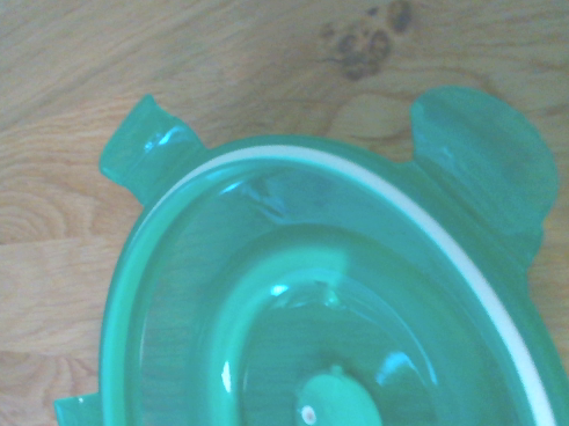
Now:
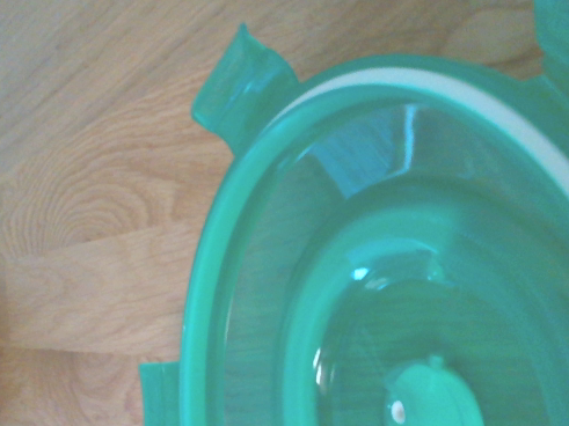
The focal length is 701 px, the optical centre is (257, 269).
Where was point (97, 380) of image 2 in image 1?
[13, 377]
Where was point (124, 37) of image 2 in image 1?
[38, 55]
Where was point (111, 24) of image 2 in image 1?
[24, 41]
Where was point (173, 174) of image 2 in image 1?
[91, 191]
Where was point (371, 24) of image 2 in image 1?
[277, 87]
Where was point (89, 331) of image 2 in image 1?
[3, 331]
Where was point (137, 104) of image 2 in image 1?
[53, 121]
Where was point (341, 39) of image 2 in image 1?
[251, 95]
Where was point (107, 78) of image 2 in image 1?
[20, 91]
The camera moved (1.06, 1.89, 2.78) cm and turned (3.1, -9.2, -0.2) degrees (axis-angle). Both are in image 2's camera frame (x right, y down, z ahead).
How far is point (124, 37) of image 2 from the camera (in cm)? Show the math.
Same point in image 1: (38, 55)
Lens distortion: small
Corrected for the turn = (38, 55) rotated by (-3.1, 9.2, 0.2) degrees = (160, 102)
Shift in y = 102 − 37 = 65 px
Pixels from centre = 102 − 269 = -167 px
Depth = (focal length × move down − pixels from centre × move ahead) ÷ shift = (701 × 1.89 − (-167) × 2.78) ÷ 65 = (1324.89 − (-464.26)) ÷ 65 = 1789.15 ÷ 65 = 27.5 cm
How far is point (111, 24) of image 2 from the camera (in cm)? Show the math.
Same point in image 1: (24, 41)
Lens distortion: small
Corrected for the turn = (24, 41) rotated by (-3.1, 9.2, 0.2) degrees = (147, 90)
Shift in y = 90 − 24 = 66 px
Pixels from centre = 90 − 269 = -179 px
Depth = (focal length × move down − pixels from centre × move ahead) ÷ shift = (701 × 1.89 − (-179) × 2.78) ÷ 66 = (1324.89 − (-497.62)) ÷ 66 = 1822.51 ÷ 66 = 27.6 cm
